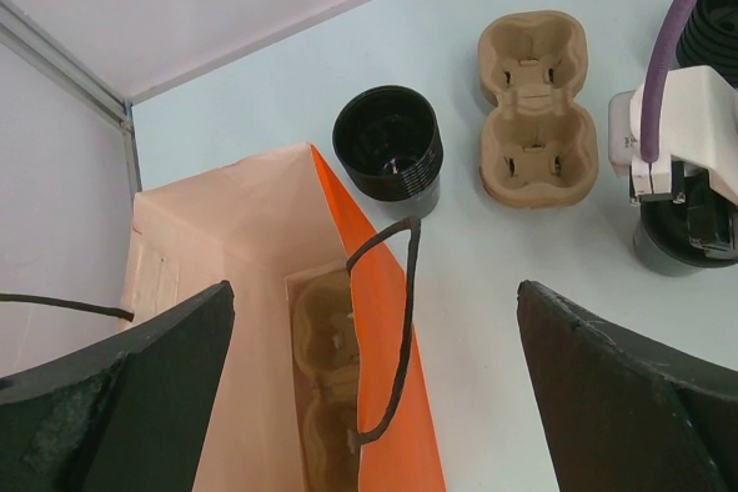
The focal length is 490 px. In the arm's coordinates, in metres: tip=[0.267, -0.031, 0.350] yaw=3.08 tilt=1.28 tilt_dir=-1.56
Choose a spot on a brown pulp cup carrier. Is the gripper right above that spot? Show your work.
Brown pulp cup carrier: at (540, 159)
Where the gripper would land: (462, 383)
Gap right in the image ~ 0.095 m
Gap up in the image ~ 0.213 m
Image right, in the arm's axes = (cos(yaw), sin(yaw)) = (cos(3.08), sin(3.08)) = (-0.998, 0.062)
Image up, in the arm's axes = (-sin(yaw), cos(yaw)) = (-0.062, -0.998)
Move = gap right * image right + gap up * image up = 0.095 * (-0.998, 0.062) + 0.213 * (-0.062, -0.998) = (-0.108, -0.207) m
Target = tip + move = (0.267, -0.031) + (-0.108, -0.207) = (0.159, -0.238) m
Distance to move = sqrt((-0.108)**2 + (-0.207)**2) = 0.233 m
Lined up (within 0.02 m)? 0.233 >= 0.02, so no
